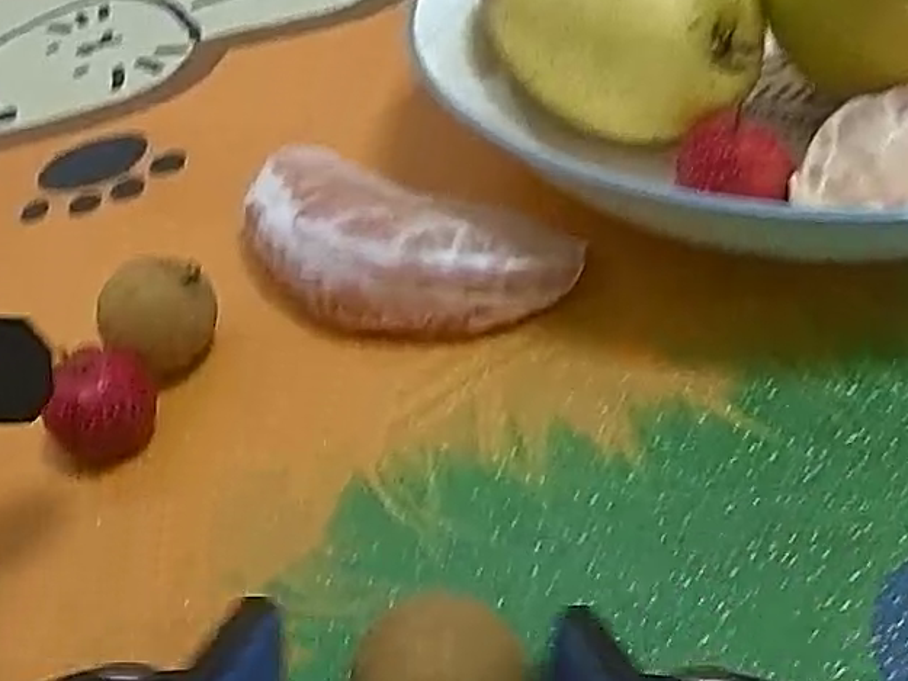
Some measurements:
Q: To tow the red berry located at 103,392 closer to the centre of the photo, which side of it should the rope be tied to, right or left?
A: Right
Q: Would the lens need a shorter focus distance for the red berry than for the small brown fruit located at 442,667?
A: No
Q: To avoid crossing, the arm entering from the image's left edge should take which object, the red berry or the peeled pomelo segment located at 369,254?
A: The red berry
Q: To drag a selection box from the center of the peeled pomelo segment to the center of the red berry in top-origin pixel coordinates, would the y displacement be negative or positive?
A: Positive
